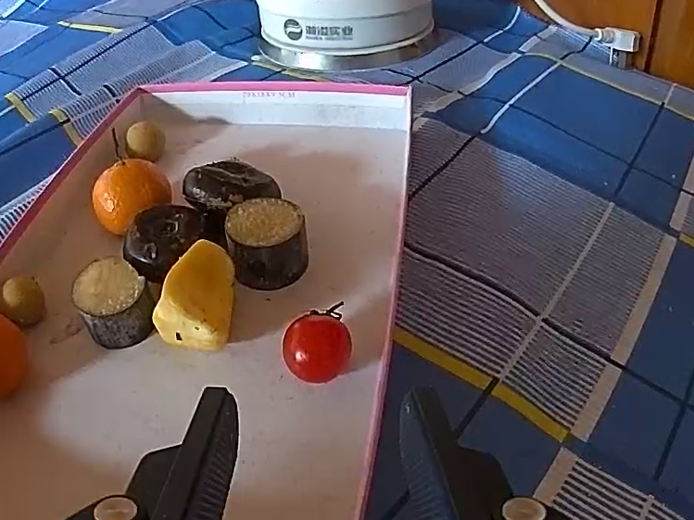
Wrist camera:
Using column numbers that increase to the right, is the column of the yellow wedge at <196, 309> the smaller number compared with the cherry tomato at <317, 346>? yes
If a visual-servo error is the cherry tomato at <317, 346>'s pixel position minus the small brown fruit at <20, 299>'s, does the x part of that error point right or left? right
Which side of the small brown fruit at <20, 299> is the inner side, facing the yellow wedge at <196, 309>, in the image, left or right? right
